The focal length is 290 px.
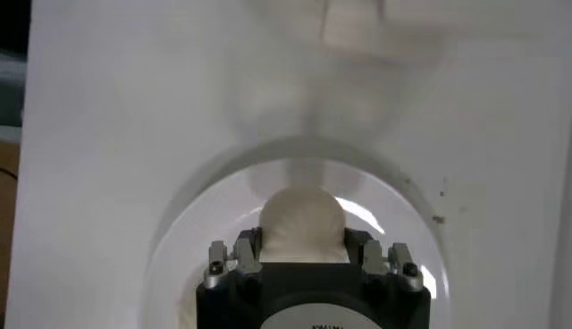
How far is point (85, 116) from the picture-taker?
29.5cm

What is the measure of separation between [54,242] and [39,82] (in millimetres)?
162

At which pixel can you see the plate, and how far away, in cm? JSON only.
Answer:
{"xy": [180, 269], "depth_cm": 29.3}

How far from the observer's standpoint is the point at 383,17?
1.045 feet

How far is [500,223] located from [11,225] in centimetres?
135.6

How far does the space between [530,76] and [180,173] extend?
41.0cm

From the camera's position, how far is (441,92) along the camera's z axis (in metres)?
0.327

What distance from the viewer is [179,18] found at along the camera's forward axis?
0.986 ft

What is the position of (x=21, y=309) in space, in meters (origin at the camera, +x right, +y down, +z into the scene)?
(-0.271, 0.145, 0.294)

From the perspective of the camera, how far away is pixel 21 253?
293mm

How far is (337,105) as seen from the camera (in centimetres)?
31.7

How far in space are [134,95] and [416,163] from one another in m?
0.312

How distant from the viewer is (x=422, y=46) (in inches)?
12.73

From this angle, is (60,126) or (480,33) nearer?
(60,126)

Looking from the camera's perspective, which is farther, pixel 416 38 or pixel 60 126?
pixel 416 38

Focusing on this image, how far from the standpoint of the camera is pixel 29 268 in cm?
29.4

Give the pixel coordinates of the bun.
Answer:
[301, 223]

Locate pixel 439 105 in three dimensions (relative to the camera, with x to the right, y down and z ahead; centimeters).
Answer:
(16.9, -6.8, 32.8)
